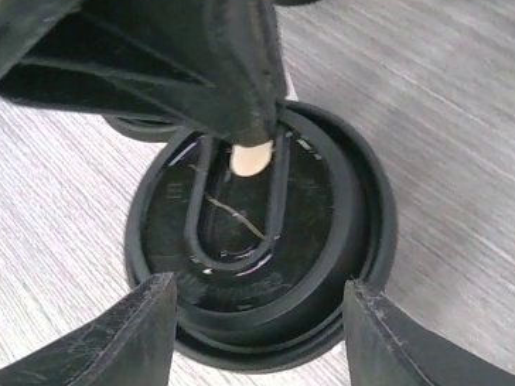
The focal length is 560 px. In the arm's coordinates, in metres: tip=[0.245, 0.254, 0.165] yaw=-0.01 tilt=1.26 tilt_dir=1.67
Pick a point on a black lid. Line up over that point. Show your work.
Black lid: pixel (262, 249)
Going straight down, the gripper lands at: (257, 294)
Offset right in the picture ≈ 0.002 m
Offset up in the picture ≈ 0.013 m
Picture right, in the arm's axes = (cos(yaw), sin(yaw)) = (cos(-0.01), sin(-0.01)) = (1.000, -0.010)
Picture up, in the arm's axes = (-sin(yaw), cos(yaw)) = (0.010, 1.000)
Move = offset right * picture right + offset up * picture up = 0.002 * (1.000, -0.010) + 0.013 * (0.010, 1.000) = (0.002, 0.013) m
Target = tip + move = (0.245, 0.254) + (0.002, 0.013) = (0.247, 0.267) m
Distance to move = sqrt(0.002^2 + 0.013^2) = 0.013 m
Lined up already (within 0.02 m)? 0.013 < 0.02, so yes
